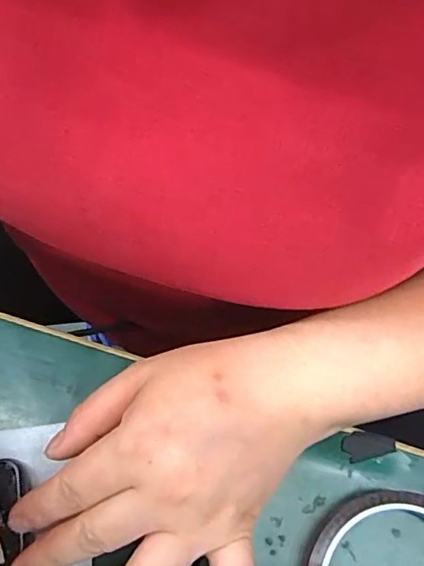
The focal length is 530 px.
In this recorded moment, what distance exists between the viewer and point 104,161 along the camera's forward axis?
0.211 m

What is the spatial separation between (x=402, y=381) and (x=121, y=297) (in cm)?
21.7

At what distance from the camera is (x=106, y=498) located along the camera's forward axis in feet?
0.696

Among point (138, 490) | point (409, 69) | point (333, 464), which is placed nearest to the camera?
point (409, 69)

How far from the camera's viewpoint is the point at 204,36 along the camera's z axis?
180mm

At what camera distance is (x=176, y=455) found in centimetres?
20.6

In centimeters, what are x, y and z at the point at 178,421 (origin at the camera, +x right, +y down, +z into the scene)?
(-1.4, 5.7, 21.2)

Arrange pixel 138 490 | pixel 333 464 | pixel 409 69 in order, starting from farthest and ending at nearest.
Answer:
pixel 333 464
pixel 138 490
pixel 409 69

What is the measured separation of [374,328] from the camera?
25.4 cm

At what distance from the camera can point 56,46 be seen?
0.187 m

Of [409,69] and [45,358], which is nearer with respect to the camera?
[409,69]

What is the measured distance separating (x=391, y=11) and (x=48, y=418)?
0.228 metres

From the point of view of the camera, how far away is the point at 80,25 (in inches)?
7.15

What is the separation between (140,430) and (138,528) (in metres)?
0.041

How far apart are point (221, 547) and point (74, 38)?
199 mm

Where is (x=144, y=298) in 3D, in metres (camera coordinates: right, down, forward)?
(-0.049, 0.013, 0.384)

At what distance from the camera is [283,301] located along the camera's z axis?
0.253 meters

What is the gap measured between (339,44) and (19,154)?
12.5cm

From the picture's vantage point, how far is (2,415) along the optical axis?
0.274 meters

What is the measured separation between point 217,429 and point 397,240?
10.5 centimetres

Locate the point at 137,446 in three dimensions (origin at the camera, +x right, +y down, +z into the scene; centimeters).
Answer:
(-3.0, 6.6, 20.7)
